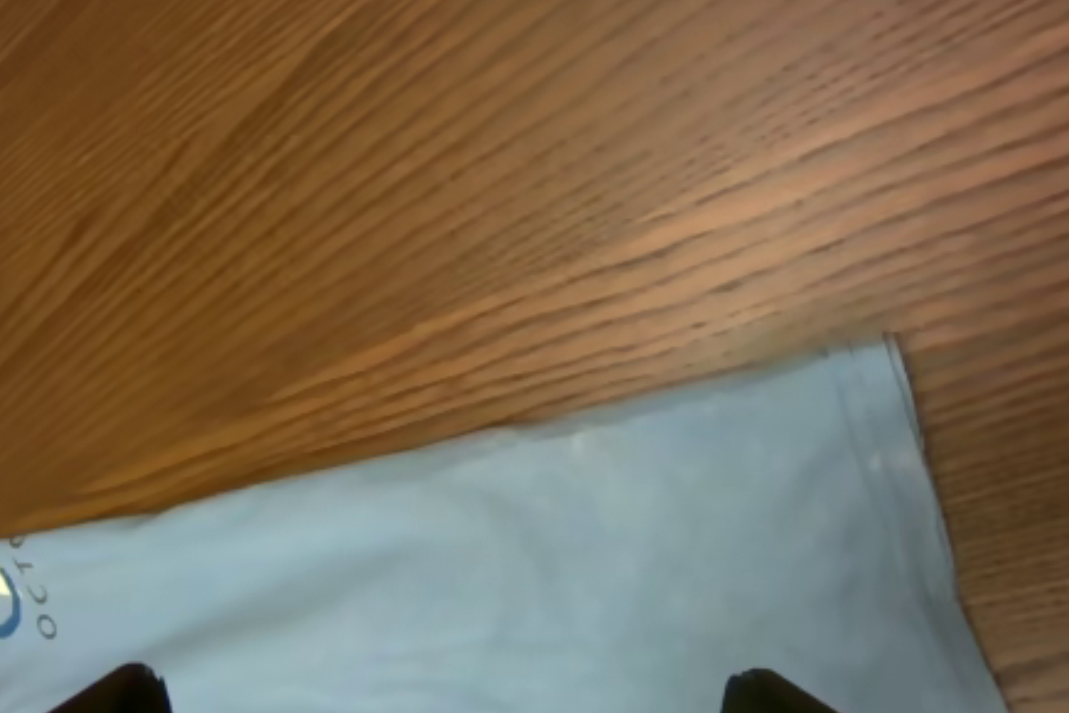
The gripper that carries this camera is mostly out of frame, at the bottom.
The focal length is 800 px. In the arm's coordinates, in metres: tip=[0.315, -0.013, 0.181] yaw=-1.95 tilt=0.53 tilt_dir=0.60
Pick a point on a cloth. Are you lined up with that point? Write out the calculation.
Cloth: at (446, 625)
Spot straight below the gripper: (698, 450)
Error right in the image ≈ -0.092 m
Error up in the image ≈ -0.078 m
Image right, in the arm's axes = (cos(yaw), sin(yaw)) = (cos(-1.95), sin(-1.95)) = (-0.370, -0.929)
Image up, in the arm's axes = (-sin(yaw), cos(yaw)) = (0.929, -0.370)
Move = error right × image right + error up × image up = -0.092 × (-0.370, -0.929) + (-0.078) × (0.929, -0.370) = (-0.038, 0.114) m
Target = tip + move = (0.315, -0.013) + (-0.038, 0.114) = (0.277, 0.101) m
Distance to move = √((-0.038)² + 0.114²) = 0.120 m
Lined up (within 0.02 m)? 0.120 ≥ 0.02, so no
